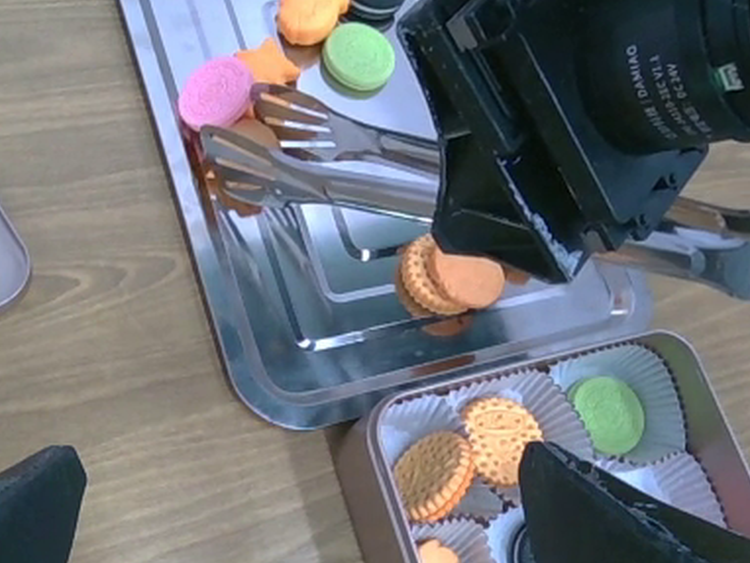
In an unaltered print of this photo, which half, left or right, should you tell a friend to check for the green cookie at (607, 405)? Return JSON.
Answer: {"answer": "right"}
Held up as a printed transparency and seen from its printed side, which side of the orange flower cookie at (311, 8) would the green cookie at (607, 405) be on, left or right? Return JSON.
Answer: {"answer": "right"}
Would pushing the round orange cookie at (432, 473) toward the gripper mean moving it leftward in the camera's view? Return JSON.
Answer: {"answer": "yes"}
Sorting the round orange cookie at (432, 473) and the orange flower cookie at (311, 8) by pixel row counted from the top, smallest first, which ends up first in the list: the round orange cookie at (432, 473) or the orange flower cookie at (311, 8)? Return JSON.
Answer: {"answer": "the orange flower cookie"}
